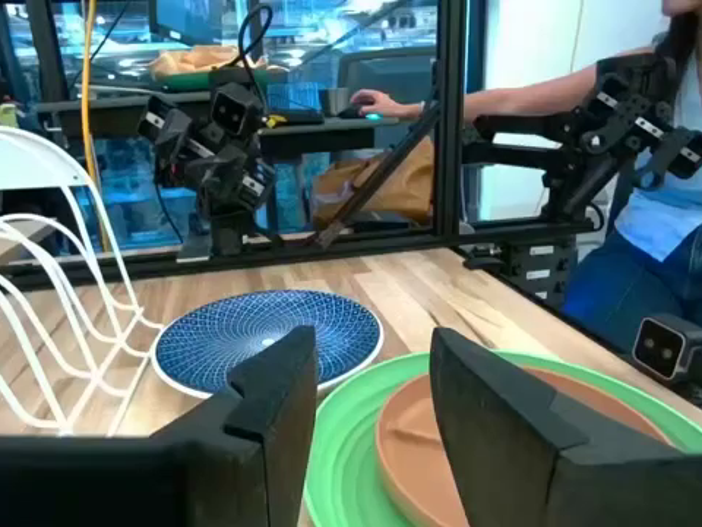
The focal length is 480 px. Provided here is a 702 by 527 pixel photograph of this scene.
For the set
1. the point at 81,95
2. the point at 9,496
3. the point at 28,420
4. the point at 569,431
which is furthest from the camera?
the point at 81,95

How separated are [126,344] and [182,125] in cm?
26.8

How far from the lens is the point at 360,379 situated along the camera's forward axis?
0.409 meters

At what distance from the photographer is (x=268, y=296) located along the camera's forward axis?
59.0 cm

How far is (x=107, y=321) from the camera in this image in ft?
1.982

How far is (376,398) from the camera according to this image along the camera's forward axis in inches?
15.84

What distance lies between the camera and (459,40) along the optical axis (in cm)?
79.0

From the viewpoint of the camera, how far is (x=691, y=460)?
0.039 meters

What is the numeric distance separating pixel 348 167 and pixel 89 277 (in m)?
1.145

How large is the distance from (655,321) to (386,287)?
1.079 ft

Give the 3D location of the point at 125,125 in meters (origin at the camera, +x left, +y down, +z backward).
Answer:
(0.507, -0.310, -1.024)

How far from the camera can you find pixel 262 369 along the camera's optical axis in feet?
0.265

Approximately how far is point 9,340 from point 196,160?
32.7 centimetres

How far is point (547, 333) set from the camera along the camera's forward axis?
54.7 cm

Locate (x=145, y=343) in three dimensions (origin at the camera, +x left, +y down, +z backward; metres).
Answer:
(0.244, 0.094, -0.543)

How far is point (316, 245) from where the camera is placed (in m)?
0.838

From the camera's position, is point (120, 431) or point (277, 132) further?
point (277, 132)

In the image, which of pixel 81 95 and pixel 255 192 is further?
pixel 81 95

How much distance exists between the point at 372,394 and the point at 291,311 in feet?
0.641

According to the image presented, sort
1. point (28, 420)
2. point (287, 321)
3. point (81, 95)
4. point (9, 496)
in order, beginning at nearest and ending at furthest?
point (9, 496) < point (28, 420) < point (287, 321) < point (81, 95)

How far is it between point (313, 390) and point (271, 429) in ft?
0.113

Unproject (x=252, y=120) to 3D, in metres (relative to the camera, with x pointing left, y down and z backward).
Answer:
(0.124, -0.178, -0.583)
